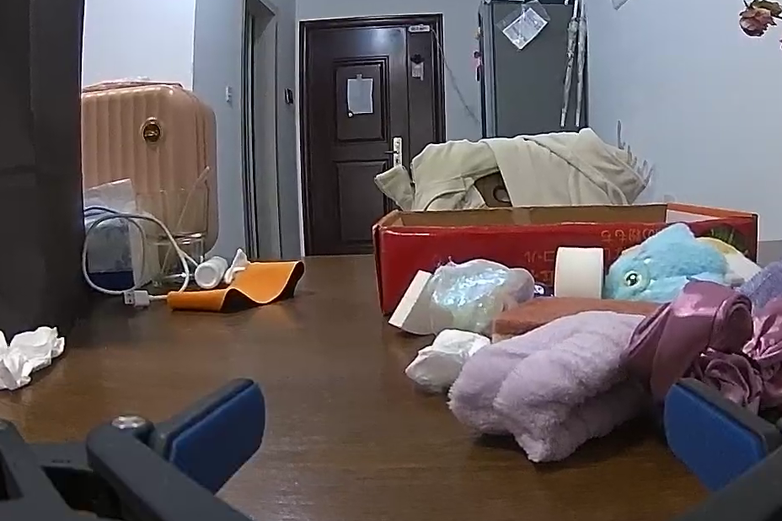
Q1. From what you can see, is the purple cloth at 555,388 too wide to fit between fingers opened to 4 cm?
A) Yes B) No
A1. A

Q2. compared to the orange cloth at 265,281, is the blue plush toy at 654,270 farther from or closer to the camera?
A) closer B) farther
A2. A

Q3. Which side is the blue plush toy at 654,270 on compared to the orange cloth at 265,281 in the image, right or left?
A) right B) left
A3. A

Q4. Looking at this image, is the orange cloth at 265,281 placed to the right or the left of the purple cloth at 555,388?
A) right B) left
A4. B

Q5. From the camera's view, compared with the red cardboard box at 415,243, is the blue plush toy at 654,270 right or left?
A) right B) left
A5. A

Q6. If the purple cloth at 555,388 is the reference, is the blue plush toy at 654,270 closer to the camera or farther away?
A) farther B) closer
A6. A

